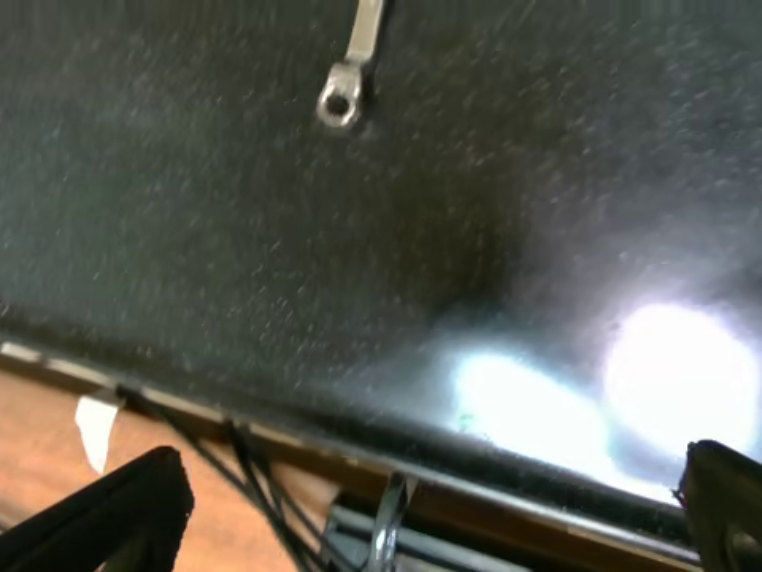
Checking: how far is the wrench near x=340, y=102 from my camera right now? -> Around 24.0 cm.
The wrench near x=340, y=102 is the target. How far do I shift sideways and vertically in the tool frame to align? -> 5.0 cm to the left, 4.4 cm up.
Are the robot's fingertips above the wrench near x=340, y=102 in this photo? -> No.
